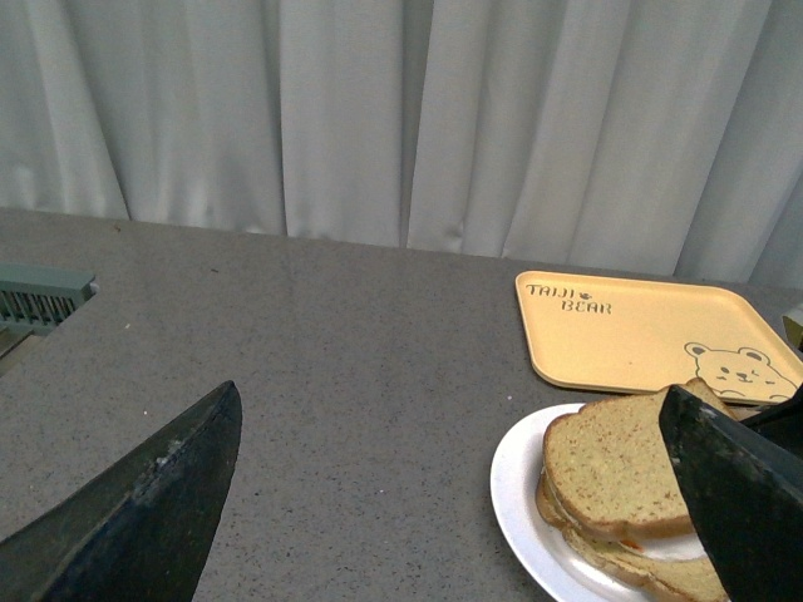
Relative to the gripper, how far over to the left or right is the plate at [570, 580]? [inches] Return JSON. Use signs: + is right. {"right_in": 4.0}
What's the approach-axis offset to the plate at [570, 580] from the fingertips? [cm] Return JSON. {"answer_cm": 11.4}
